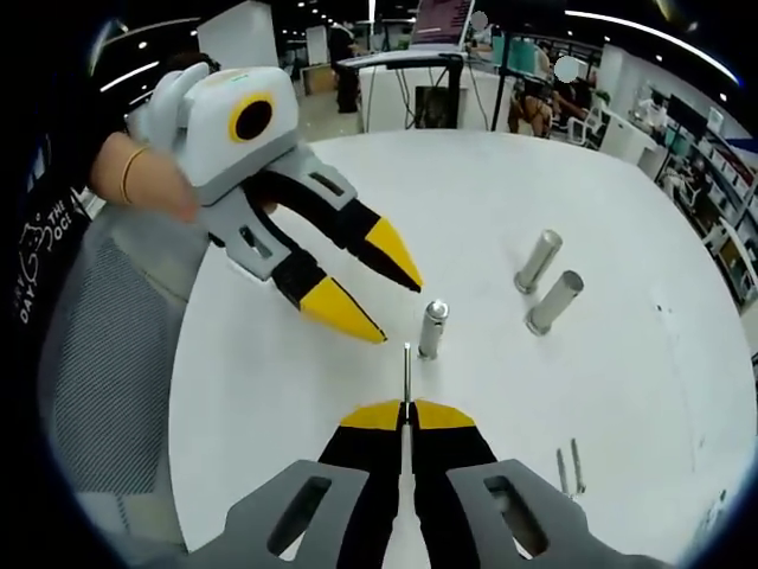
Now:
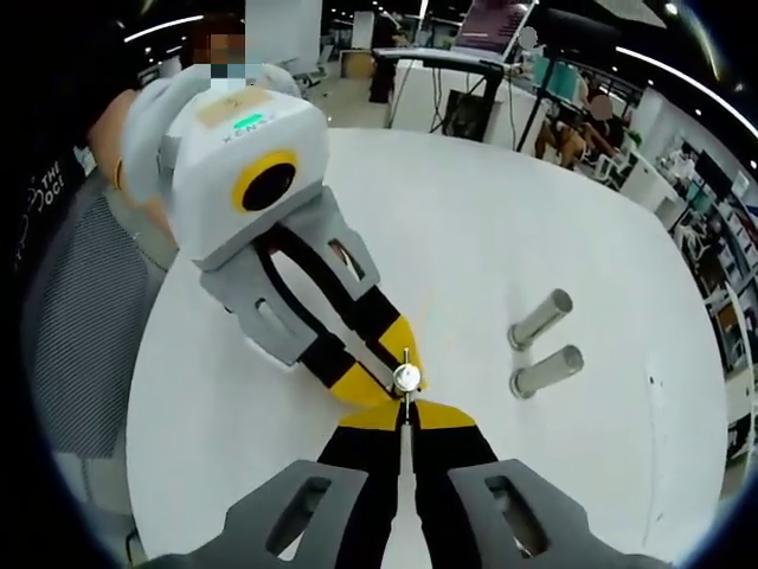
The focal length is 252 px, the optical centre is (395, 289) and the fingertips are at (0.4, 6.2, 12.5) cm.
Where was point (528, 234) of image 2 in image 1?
[514, 197]
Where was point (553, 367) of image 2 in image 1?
[558, 295]
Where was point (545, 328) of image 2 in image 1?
[545, 267]
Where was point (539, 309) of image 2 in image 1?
[535, 251]
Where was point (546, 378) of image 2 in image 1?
[555, 308]
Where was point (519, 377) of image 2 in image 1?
[533, 316]
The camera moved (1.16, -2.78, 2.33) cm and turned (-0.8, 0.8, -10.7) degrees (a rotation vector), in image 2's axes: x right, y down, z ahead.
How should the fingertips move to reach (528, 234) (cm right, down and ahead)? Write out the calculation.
Same point in image 1: (514, 197)
Lens distortion: too large to triangulate
Depth by eye ≈ 27.7 cm
Right of the camera ≈ 16.6 cm
Down from the camera ≈ -6.9 cm
Offset = (right, down, depth) - fingertips = (16.6, -6.9, 27.7) - (0.4, 6.2, 12.5) = (16.2, -13.1, 15.2) cm
Between the fingers? no
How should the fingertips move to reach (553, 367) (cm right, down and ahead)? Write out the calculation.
Same point in image 1: (558, 295)
Lens distortion: too large to triangulate
Depth by eye ≈ 13.1 cm
Right of the camera ≈ 10.0 cm
Down from the camera ≈ 4.9 cm
Offset = (right, down, depth) - fingertips = (10.0, 4.9, 13.1) - (0.4, 6.2, 12.5) = (9.6, -1.3, 0.6) cm
Between the fingers? no
